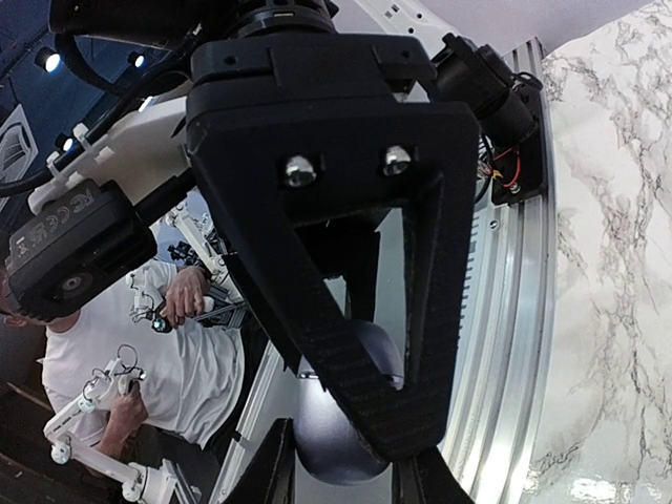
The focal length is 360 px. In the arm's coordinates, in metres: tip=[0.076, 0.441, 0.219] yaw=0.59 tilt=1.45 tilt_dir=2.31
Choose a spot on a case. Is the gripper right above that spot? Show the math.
Case: at (331, 435)
Going straight down, the gripper lands at: (565, 481)
Offset right in the image ~ 0.012 m (as if seen from straight overhead; perspective puts the point's pixel left of the landing spot)
Offset up in the image ~ -0.007 m (as if seen from straight overhead; perspective puts the point's pixel above the landing spot)
Image right, in the arm's axes = (cos(yaw), sin(yaw)) = (cos(0.59), sin(0.59)) = (0.831, 0.556)
Image up, in the arm's axes = (-sin(yaw), cos(yaw)) = (-0.556, 0.831)
Move = offset right * image right + offset up * image up = 0.012 * (0.831, 0.556) + (-0.007) * (-0.556, 0.831) = (0.014, 0.001) m
Goal = tip + move = (0.076, 0.441) + (0.014, 0.001) = (0.090, 0.442) m
Length of the move = sqrt(0.014**2 + 0.001**2) = 0.014 m
Lined up (within 0.02 m)? 0.014 < 0.02, so yes
